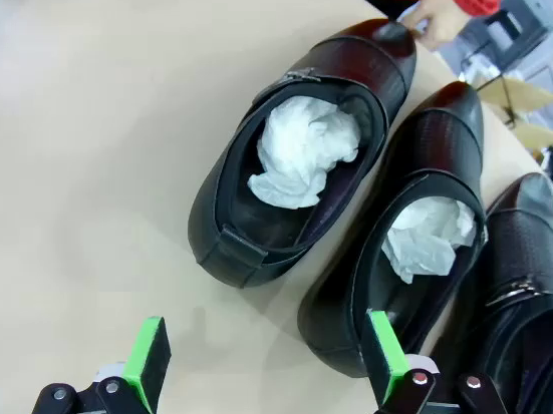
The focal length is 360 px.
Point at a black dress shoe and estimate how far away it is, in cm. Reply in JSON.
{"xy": [247, 241], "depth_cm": 18.0}
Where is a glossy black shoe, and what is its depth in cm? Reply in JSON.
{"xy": [511, 327], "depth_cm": 20.2}
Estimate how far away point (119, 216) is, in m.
0.250
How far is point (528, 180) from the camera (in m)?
0.282
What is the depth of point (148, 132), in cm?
26.2
